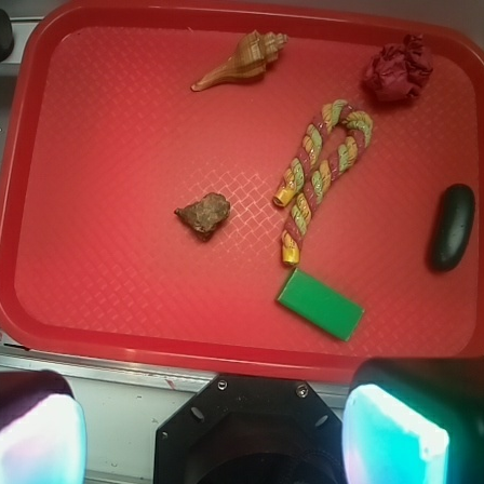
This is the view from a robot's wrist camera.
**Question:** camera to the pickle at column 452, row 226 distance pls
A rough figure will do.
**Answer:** About 10 in

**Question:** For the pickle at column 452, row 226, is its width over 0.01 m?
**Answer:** Yes

